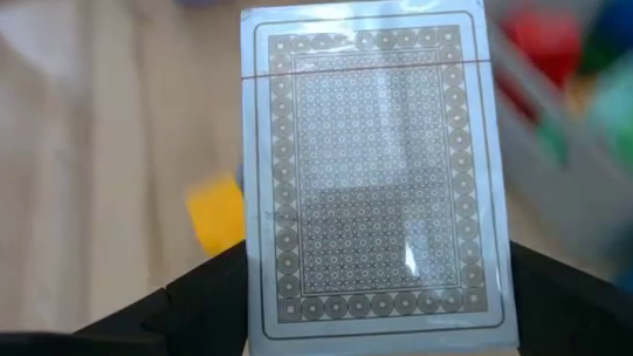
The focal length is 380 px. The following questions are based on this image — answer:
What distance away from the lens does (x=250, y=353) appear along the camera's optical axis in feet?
0.29

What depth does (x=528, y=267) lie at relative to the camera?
0.270 ft

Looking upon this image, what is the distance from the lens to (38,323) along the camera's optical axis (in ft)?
0.75

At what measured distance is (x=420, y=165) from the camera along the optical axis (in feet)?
0.31

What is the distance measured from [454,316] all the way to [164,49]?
1.115 feet

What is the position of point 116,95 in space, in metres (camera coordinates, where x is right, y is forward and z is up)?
(-0.166, 0.324, 0.068)

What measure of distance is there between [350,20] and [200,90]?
22.9cm

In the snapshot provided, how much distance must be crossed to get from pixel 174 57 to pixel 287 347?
30.8 cm

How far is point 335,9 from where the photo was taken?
0.347ft

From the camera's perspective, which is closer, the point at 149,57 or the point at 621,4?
the point at 621,4

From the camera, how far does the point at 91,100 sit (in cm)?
32.6

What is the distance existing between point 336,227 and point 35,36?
1.445ft

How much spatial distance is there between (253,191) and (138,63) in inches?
11.69

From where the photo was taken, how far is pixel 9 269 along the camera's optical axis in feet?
0.83

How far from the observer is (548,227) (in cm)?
19.8

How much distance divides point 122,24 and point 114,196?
0.659 feet

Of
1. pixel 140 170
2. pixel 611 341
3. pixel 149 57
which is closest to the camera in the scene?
pixel 611 341

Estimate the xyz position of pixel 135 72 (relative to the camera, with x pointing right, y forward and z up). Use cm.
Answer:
(-15.6, 33.5, 9.1)

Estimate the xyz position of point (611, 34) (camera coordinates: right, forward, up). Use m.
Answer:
(0.182, 0.225, 0.089)

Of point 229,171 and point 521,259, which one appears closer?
point 521,259

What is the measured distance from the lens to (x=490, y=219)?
0.09 m

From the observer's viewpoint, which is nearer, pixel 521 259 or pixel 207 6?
pixel 521 259

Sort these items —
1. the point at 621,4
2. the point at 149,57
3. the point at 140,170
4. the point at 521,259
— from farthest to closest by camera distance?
the point at 149,57, the point at 140,170, the point at 621,4, the point at 521,259
